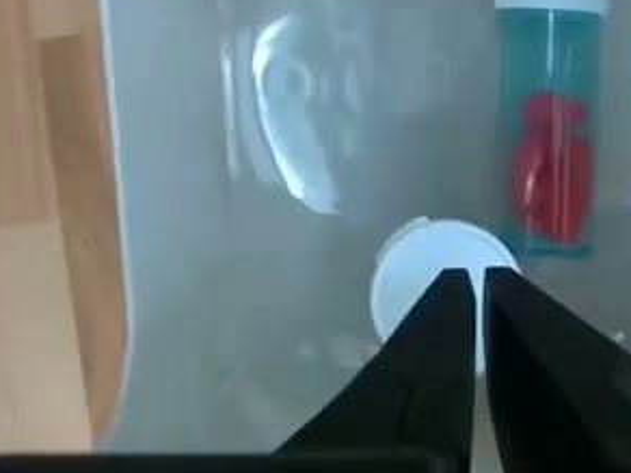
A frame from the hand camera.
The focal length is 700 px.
Between the point at (184, 409) and the point at (48, 188), the lens is nearest to the point at (184, 409).
The point at (344, 42) sits 17.2 centimetres from the camera.
Weighing the point at (260, 223) against the point at (426, 316) for camera distance, the nearer is the point at (426, 316).
Comparing how far the point at (173, 7) and the point at (59, 299) are from the camera, the nearer is the point at (173, 7).
In the real scene, the point at (48, 188) and the point at (184, 409) are separated by 7.6 centimetres, point to point.
